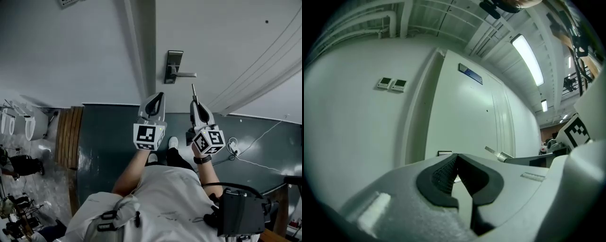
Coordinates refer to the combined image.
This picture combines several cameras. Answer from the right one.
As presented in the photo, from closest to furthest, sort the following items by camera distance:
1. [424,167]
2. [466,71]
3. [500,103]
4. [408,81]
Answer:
[424,167]
[408,81]
[466,71]
[500,103]

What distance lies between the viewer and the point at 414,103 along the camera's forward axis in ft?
1.072

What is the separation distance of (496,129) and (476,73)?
59.1cm

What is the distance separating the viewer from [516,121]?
809 millimetres

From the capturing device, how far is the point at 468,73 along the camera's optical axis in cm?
57.2

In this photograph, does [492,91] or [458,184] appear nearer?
[458,184]

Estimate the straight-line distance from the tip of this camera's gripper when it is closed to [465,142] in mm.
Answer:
302

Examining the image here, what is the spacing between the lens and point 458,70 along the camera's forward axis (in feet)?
1.737

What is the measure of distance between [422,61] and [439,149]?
62.2 centimetres

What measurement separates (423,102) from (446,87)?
0.584 ft

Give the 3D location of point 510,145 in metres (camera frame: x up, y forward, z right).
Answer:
(-0.262, 0.608, 0.551)

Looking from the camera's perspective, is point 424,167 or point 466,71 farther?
point 466,71

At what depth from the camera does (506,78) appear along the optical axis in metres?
1.223

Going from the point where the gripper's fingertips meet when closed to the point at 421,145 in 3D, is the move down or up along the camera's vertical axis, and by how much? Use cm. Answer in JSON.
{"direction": "down", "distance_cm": 6.6}

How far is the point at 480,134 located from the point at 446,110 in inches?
10.98

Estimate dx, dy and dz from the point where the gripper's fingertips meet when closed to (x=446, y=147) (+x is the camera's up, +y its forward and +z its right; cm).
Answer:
(-8.7, 23.4, -5.8)

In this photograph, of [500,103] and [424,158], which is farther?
[500,103]

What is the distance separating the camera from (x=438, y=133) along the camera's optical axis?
13.62 inches

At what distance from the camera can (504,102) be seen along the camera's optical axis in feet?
2.482

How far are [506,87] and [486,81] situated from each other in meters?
0.643

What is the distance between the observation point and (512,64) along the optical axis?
0.975 metres

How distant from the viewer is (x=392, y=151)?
247mm

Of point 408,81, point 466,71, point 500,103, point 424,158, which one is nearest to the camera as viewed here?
point 424,158

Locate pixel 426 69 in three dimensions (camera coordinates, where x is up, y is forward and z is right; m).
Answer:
(0.343, 0.409, -0.203)

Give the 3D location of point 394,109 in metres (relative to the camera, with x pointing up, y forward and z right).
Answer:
(0.053, 0.294, -0.314)

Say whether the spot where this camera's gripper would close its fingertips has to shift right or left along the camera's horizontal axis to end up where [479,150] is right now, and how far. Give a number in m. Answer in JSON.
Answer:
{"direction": "right", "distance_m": 0.138}

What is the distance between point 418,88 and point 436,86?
111mm
